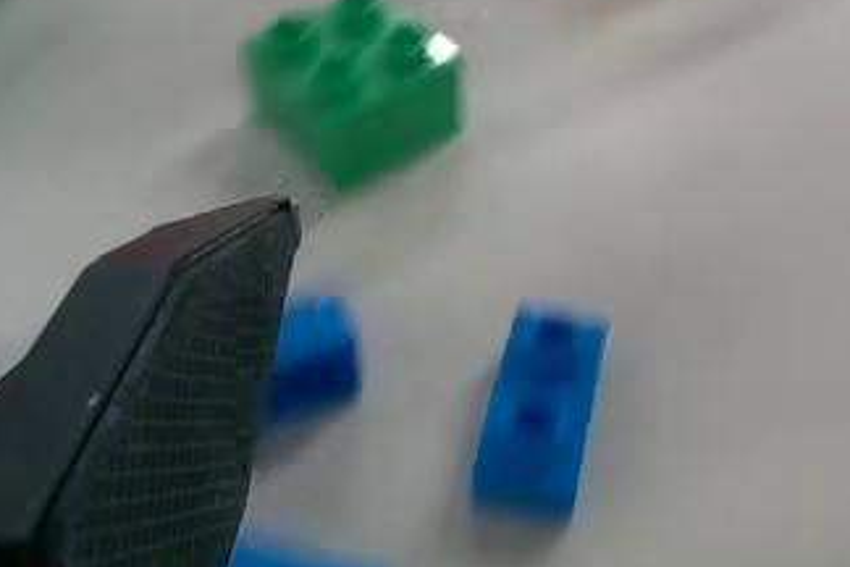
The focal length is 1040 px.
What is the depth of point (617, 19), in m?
0.24
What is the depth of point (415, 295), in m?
0.18
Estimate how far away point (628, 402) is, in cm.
16.1
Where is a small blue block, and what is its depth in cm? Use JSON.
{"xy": [528, 465], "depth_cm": 14.9}
